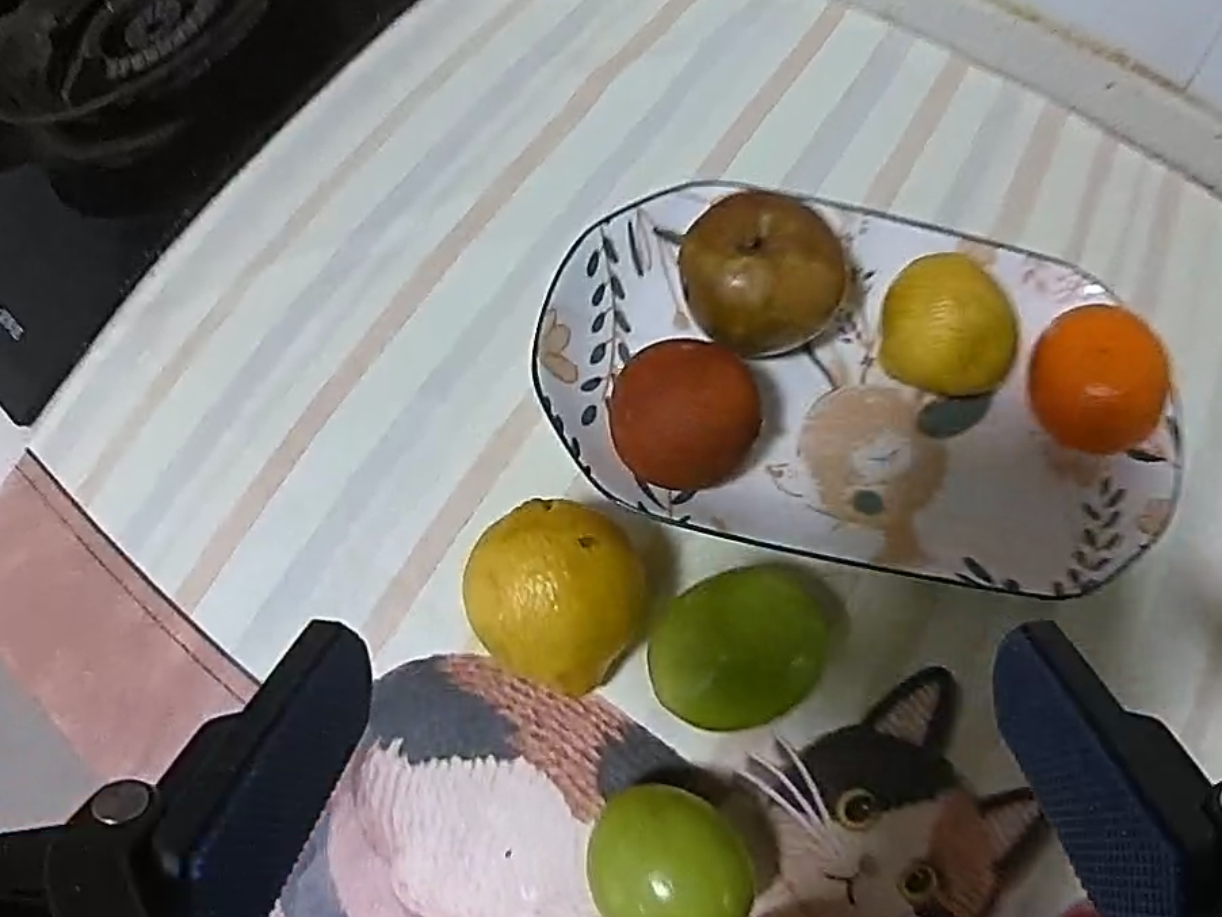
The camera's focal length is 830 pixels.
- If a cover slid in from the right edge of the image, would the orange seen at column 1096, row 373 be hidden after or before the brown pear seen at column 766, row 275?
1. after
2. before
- 2.
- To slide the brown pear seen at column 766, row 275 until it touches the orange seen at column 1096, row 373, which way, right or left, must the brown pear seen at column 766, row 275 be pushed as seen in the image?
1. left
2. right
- 2.
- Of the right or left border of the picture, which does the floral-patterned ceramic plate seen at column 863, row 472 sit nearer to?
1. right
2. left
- 1.
